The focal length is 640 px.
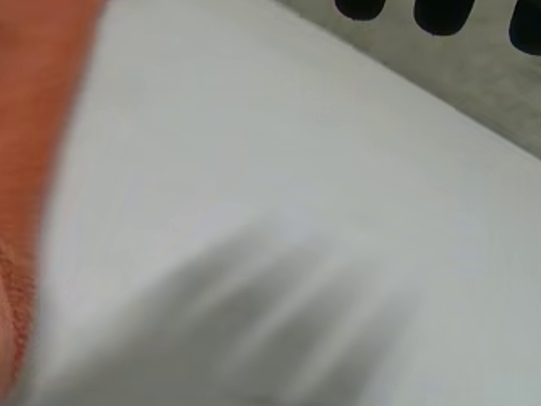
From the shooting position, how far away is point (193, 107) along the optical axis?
0.395 metres

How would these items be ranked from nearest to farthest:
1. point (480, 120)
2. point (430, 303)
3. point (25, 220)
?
point (25, 220) → point (430, 303) → point (480, 120)

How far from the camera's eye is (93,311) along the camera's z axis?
222 millimetres

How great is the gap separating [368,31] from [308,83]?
0.676ft

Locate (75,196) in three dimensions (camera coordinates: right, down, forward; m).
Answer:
(-0.084, -0.003, 0.271)

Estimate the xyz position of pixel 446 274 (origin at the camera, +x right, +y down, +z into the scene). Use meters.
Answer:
(0.096, 0.039, 0.352)

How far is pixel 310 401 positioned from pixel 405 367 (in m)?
0.059

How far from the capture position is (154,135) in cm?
34.5

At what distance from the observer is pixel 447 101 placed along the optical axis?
26.60 inches

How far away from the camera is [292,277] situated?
0.290 m

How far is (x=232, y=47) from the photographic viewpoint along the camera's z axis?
0.518m

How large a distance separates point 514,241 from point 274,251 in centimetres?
20.8

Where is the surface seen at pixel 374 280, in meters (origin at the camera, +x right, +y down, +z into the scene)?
(0.051, 0.039, 0.317)

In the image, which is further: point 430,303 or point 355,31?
point 355,31

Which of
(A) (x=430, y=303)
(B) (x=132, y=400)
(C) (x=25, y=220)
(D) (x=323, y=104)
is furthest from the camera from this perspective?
(D) (x=323, y=104)

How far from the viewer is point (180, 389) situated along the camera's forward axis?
0.210 metres

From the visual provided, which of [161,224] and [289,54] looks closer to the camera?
[161,224]

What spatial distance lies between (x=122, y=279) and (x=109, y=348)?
0.037 meters

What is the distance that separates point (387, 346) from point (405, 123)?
12.04 inches

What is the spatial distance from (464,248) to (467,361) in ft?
0.364

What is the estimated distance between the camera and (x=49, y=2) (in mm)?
423

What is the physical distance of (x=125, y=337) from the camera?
218mm

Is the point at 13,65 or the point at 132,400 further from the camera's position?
the point at 13,65
